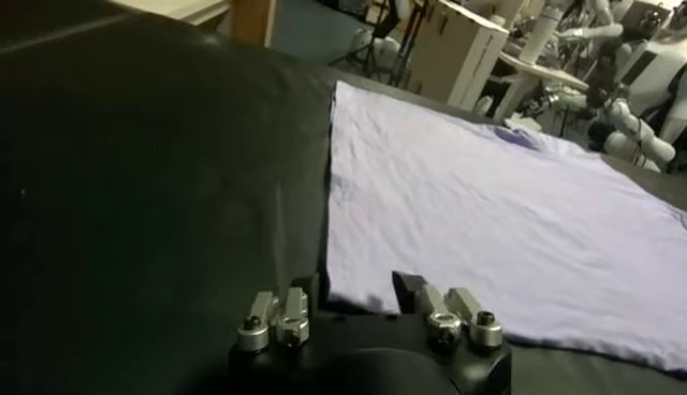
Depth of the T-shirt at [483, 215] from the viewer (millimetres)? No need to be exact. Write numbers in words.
three hundred seventy-two millimetres
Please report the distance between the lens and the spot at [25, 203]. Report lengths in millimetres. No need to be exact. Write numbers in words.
two hundred twenty-two millimetres
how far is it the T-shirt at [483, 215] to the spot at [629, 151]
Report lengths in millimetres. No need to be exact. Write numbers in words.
one thousand nine hundred ninety-six millimetres
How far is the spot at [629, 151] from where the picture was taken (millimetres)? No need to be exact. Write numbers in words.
one thousand eight hundred twenty-three millimetres
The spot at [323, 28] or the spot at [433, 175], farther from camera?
the spot at [323, 28]
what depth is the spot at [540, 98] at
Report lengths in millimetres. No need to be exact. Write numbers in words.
two thousand one hundred fifty-one millimetres
